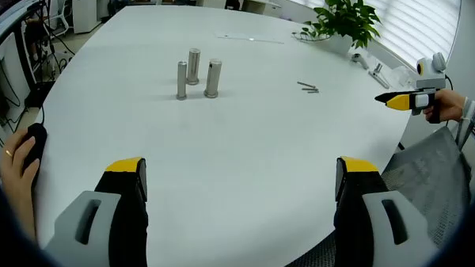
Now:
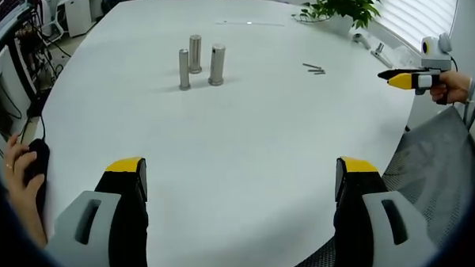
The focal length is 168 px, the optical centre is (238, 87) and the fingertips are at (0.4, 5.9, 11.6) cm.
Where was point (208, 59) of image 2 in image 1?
[205, 72]
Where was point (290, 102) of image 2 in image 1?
[283, 119]
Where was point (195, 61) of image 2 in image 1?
[192, 73]
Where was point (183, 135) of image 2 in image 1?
[178, 142]
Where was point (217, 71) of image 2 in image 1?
[212, 85]
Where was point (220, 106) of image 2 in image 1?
[215, 118]
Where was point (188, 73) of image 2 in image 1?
[185, 84]
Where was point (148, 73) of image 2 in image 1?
[148, 81]
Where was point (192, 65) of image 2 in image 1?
[190, 77]
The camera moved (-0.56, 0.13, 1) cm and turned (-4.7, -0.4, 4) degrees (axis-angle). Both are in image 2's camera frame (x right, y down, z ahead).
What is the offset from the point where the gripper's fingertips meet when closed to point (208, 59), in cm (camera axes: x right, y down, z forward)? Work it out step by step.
In image 1: (205, 72)
Lens distortion: small
Without the rotation = (205, 72) rotated by (4.7, 0.4, -4) degrees = (204, 60)
Parallax in x = 204 − 208 = -4 px, too small to triangulate
Depth by eye ≈ 33.1 cm
Right of the camera ≈ -6.1 cm
Down from the camera ≈ -5.7 cm
Offset = (right, down, depth) − fingertips = (-6.1, -5.7, 33.1) − (0.4, 5.9, 11.6) = (-6.5, -11.6, 21.5) cm
Would the fingertips close on that exact spot? no
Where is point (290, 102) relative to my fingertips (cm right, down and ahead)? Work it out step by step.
In image 1: (283, 119)
Lens distortion: small
Without the rotation = (283, 119) rotated by (4.7, 0.4, -4) degrees = (285, 102)
Parallax in x = 285 − 290 = -5 px, too small to triangulate
Depth by eye ≈ 26.5 cm
Right of the camera ≈ 8.4 cm
Down from the camera ≈ 2.5 cm
Offset = (right, down, depth) − fingertips = (8.4, 2.5, 26.5) − (0.4, 5.9, 11.6) = (8.0, -3.4, 14.9) cm
Would the fingertips close on that exact spot? no
